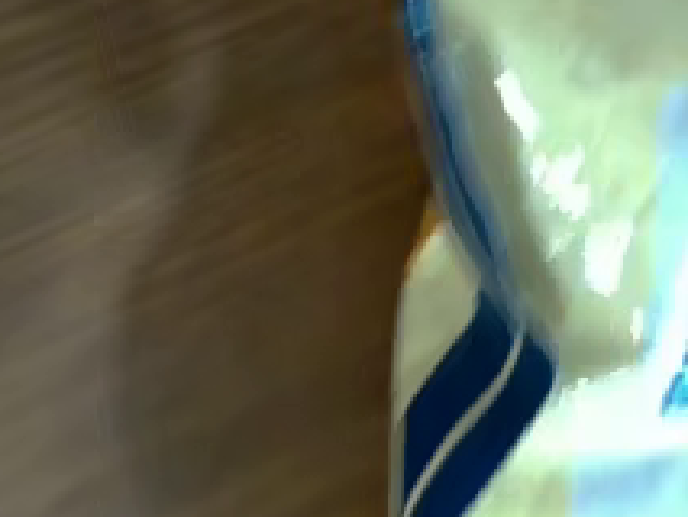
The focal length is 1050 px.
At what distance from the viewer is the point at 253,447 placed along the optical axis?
0.130 m

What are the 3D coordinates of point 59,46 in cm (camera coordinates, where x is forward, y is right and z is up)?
(9.5, -2.6, 1.9)

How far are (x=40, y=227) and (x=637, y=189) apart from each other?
5.6 cm

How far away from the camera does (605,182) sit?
0.091 m

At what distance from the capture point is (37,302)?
0.106 m

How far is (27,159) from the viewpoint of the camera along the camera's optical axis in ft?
0.323

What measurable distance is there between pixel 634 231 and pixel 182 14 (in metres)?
0.046

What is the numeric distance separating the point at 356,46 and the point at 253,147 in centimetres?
1.5

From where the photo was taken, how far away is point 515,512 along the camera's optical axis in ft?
0.352

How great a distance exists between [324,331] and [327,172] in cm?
2.1

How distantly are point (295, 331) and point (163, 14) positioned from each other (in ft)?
0.138

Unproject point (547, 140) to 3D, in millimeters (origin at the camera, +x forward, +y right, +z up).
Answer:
(88, 17, 10)

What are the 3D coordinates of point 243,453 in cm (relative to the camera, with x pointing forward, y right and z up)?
(13.0, -1.3, -2.4)

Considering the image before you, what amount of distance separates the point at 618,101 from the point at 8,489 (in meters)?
0.077

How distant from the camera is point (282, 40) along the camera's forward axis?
105 millimetres

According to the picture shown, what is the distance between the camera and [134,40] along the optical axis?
98 mm

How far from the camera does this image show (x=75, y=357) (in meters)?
0.112

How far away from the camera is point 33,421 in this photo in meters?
0.113
